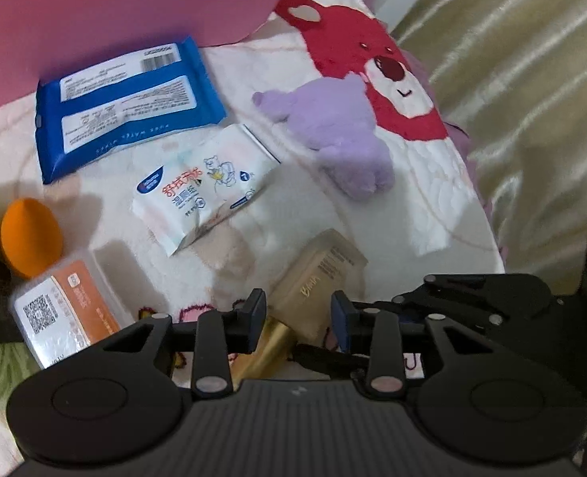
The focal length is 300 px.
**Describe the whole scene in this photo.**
A black gripper reaches over a white cloth printed with a red cartoon animal, closing around a tan block-like item. Around it lie a blue packet, a white packet with a cartoon on it, a purple soft toy and a clear container with a printed label. A pink object sits at the top and shiny beige-green fabric is on the right.

**Any idea how far the surface at [435, 18] is from the point at [534, 82], in inches? No need to be exact. Answer in JSON.**
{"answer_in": 9}

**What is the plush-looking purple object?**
A soft toy

**Is the point at [534, 82] more distant from the camera than 7 in? Answer in JSON.**
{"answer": true}

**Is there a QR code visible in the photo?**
Yes, there is a QR code on a label at the left.

**I'd like the distance from the camera to the surface at [213, 3]. [inches] No need to be exact. Answer in JSON.**
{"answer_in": 6}

